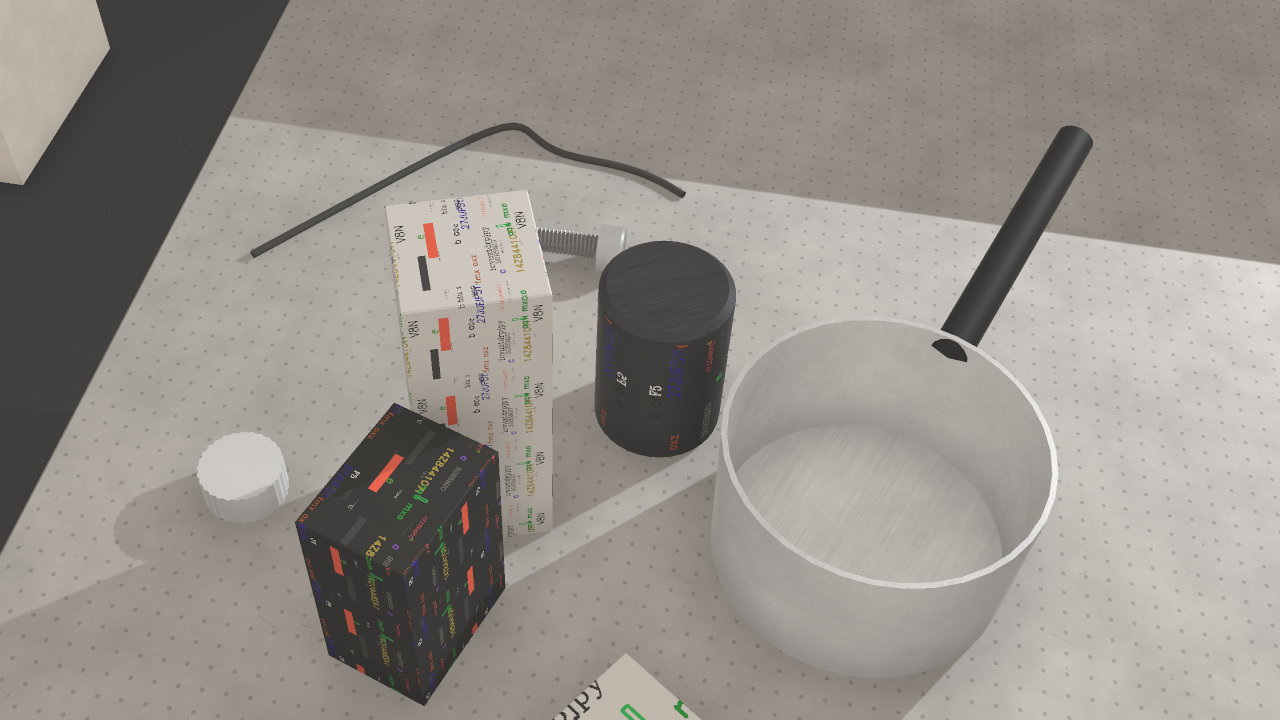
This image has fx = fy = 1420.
Along the camera's viewing axis, point [965, 446] is 80.5 cm out.
Along the camera's viewing axis, the cap at [243, 477] is 77.2 cm out.
Along the camera's viewing axis, the can at [662, 347] is 74.1 cm out.
